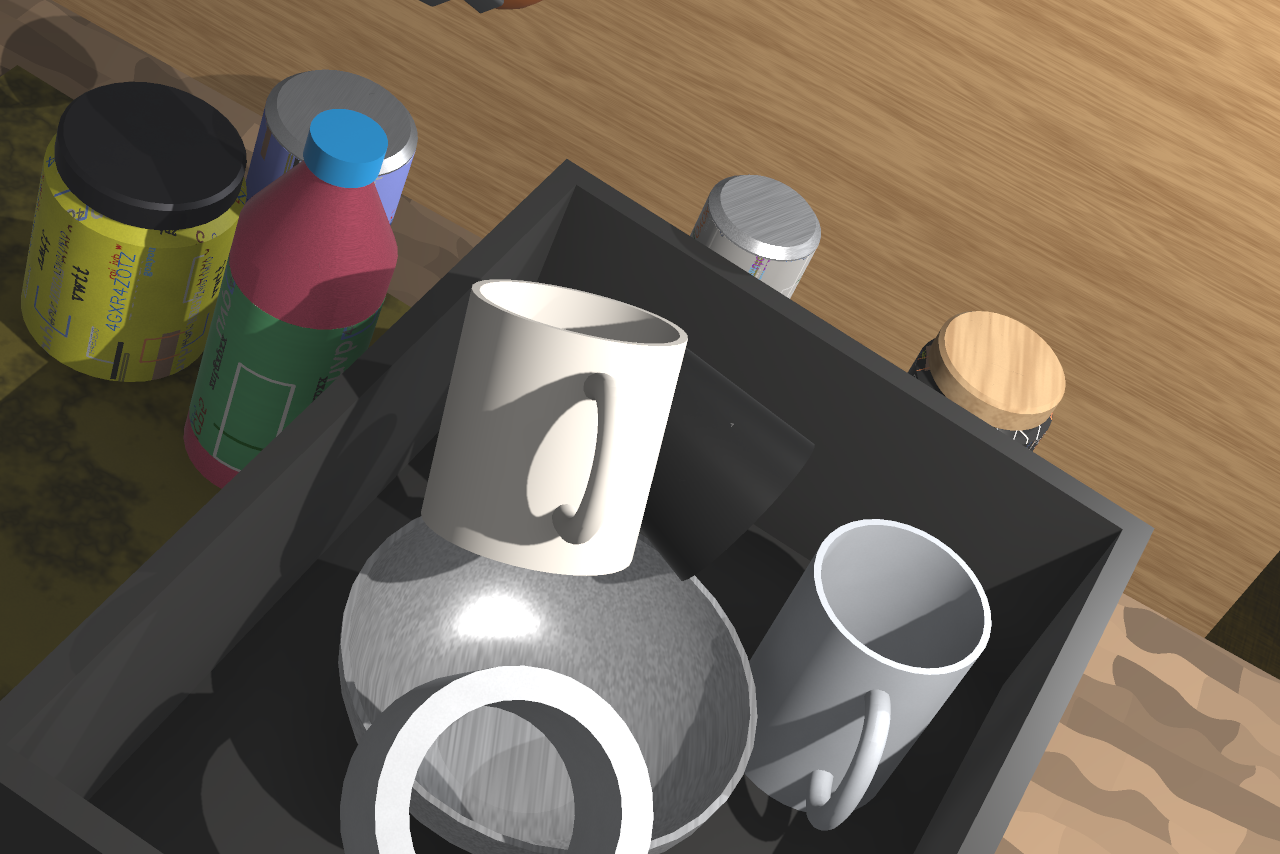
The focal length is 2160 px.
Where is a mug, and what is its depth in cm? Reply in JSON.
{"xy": [851, 684], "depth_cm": 84.6}
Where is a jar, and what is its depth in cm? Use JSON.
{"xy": [132, 231], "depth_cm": 87.5}
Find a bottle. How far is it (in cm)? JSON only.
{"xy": [294, 295], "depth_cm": 83.5}
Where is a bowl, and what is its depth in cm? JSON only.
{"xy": [569, 630], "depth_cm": 91.2}
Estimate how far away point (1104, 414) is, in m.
1.42
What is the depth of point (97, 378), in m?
0.94
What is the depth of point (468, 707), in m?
0.73
